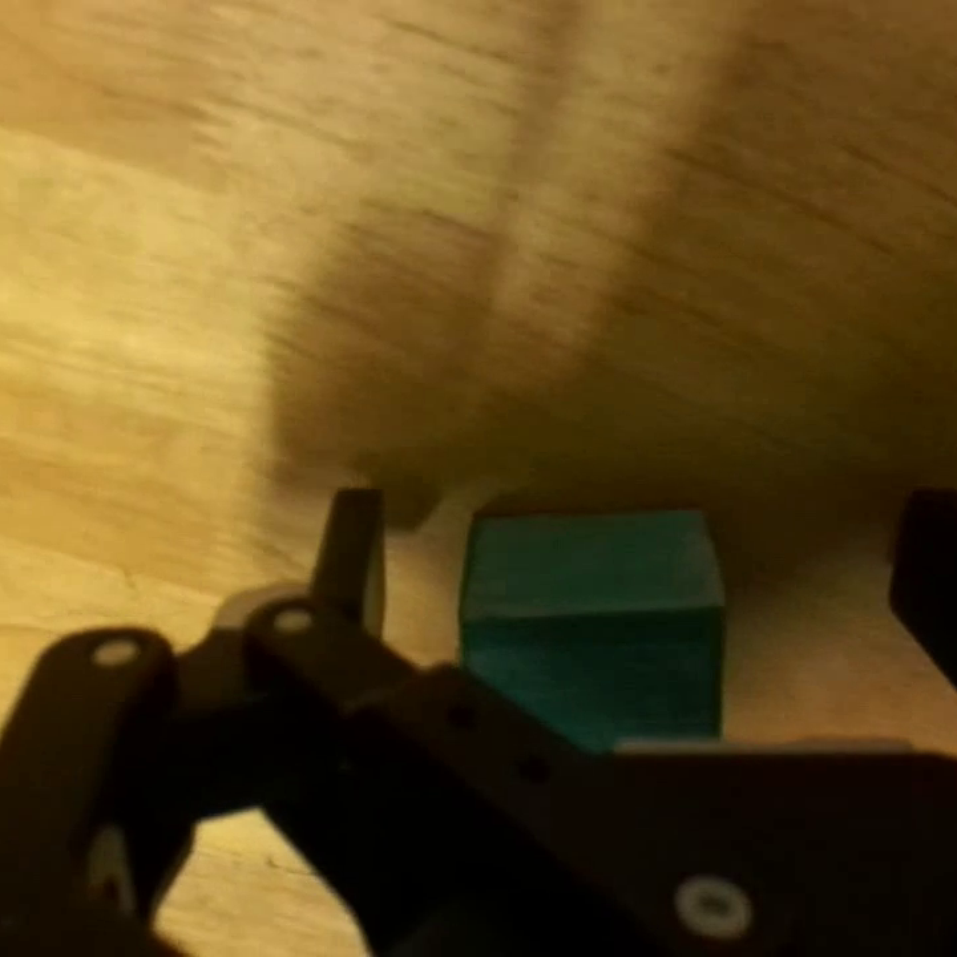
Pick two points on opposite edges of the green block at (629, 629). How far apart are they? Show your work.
Physical size: about 3.9 cm
Edges: (459, 633), (725, 628)
Size in pixels = sqrt((725 - 459)^2 + (633 - 628)^2) = 266 px
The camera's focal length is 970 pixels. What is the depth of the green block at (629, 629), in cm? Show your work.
Depth = focal length * physical size / size in pixels = 970 * 3.9 / 266 = 14.2 cm
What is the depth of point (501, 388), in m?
0.159
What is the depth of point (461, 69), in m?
0.136
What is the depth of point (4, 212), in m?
0.152
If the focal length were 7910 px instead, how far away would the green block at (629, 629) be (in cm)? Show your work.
Depth = focal length * physical size / size in pixels = 7910 * 3.9 / 266 = 116.0 cm
